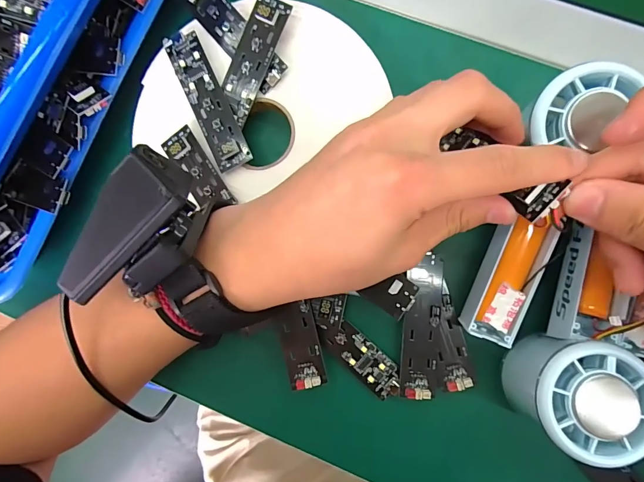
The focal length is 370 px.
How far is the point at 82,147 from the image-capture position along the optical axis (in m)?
0.238

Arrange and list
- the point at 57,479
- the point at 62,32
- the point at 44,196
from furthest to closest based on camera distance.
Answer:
the point at 57,479, the point at 44,196, the point at 62,32

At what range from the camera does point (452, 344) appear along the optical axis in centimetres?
23.5

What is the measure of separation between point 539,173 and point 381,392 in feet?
0.530

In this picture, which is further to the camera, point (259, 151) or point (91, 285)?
point (259, 151)

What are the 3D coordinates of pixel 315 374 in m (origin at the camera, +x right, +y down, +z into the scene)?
(-0.004, 0.084, 0.232)

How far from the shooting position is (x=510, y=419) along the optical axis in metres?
0.224

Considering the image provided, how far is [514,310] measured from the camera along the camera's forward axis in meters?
0.207

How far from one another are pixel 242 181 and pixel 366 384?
15.5 centimetres

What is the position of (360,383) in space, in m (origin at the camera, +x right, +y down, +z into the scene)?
(0.025, 0.094, 0.242)

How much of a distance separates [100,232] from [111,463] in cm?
127.6

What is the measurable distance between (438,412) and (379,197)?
0.162 m

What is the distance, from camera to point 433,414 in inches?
9.22

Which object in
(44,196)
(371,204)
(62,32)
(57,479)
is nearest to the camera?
(371,204)

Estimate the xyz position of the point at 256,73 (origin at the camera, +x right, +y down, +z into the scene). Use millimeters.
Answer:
(-41, -106, 235)

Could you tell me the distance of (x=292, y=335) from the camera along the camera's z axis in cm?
23.5

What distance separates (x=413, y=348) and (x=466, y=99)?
0.149 meters

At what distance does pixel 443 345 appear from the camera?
0.771 feet

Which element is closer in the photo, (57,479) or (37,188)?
(37,188)

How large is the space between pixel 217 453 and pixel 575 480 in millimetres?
344

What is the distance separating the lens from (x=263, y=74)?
0.236 metres

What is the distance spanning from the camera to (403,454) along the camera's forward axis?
0.782 ft

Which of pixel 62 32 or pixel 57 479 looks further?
pixel 57 479
